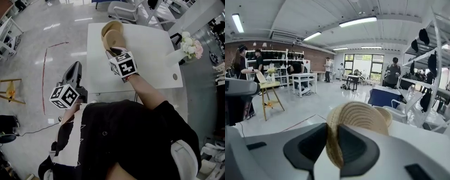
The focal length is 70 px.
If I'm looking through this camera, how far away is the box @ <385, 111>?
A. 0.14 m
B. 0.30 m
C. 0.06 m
B. 0.30 m
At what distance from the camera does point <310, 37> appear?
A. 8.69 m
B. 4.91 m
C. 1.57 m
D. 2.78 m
D. 2.78 m
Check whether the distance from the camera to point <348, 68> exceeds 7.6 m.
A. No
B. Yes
A. No
